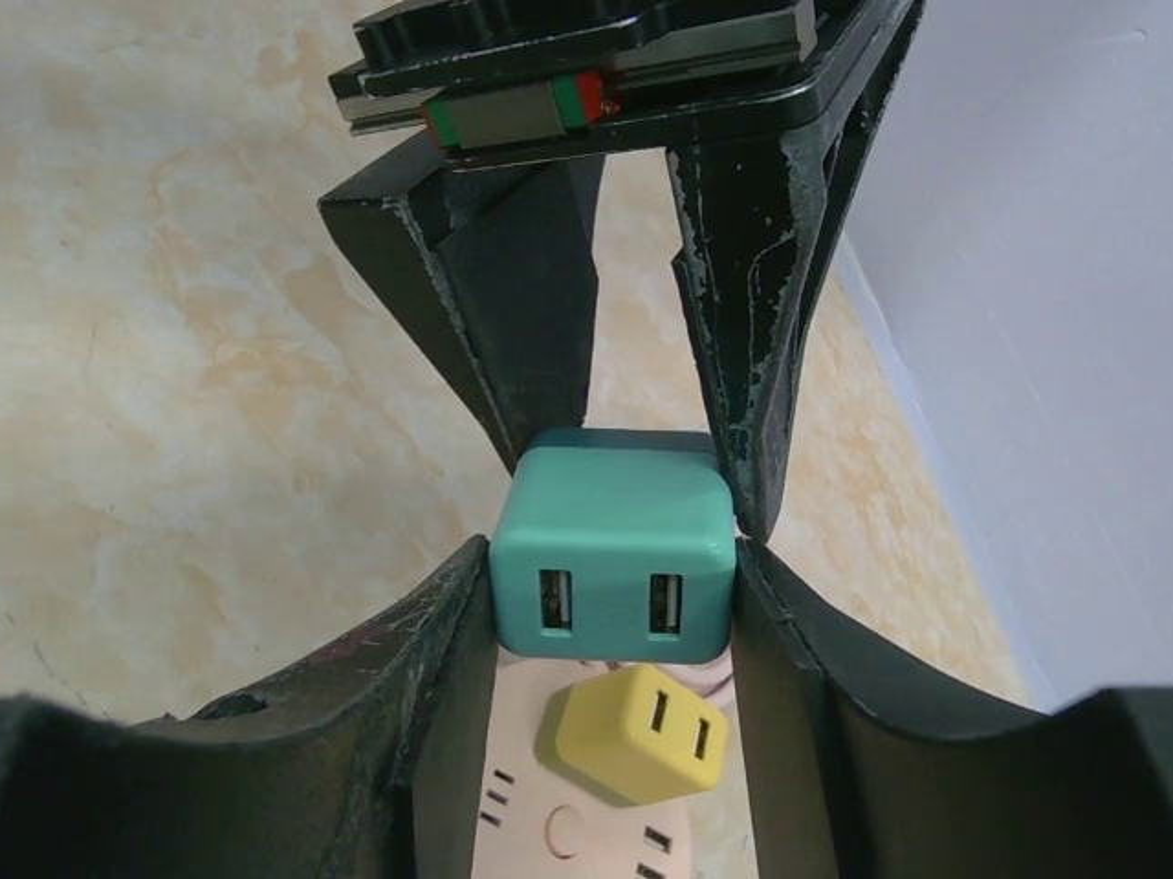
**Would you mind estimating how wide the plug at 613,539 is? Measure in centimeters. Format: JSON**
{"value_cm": 4}

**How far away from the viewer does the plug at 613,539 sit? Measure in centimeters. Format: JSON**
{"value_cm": 13}

